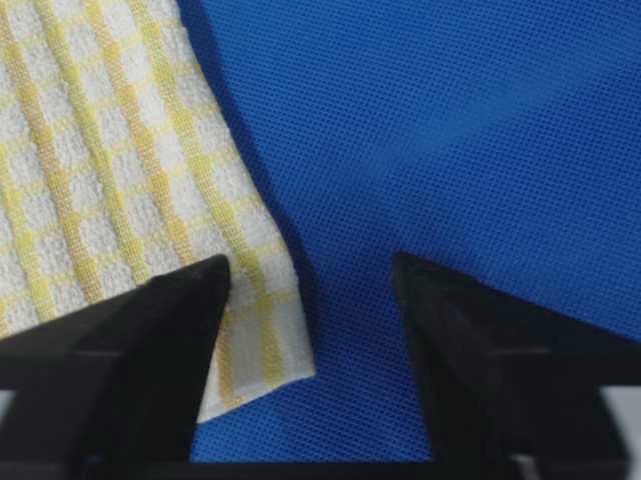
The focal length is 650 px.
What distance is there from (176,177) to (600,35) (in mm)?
114

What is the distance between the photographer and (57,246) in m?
0.167

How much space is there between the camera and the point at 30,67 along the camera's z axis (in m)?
0.177

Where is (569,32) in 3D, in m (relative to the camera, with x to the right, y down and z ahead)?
(0.065, -0.056, 0.166)

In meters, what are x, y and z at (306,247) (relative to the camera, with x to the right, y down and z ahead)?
(-0.002, 0.000, 0.169)

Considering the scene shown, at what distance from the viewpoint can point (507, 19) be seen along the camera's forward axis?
169 mm

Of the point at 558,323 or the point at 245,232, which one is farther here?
the point at 245,232

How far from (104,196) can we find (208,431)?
66mm

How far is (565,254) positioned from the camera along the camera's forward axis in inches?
6.25

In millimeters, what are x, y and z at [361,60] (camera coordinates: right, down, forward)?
(12, -51, 174)

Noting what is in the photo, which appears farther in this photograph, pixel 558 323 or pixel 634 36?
pixel 634 36

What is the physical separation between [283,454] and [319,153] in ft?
0.255

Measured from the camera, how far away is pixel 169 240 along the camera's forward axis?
166 mm

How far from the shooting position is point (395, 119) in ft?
0.558

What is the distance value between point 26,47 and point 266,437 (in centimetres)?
12.4

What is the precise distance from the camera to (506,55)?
0.168 meters

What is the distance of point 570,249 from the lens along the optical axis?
0.520 feet

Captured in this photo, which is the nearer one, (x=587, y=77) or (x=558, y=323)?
(x=558, y=323)

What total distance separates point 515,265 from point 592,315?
0.021 m

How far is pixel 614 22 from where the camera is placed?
165 mm

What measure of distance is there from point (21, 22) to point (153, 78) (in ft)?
0.142
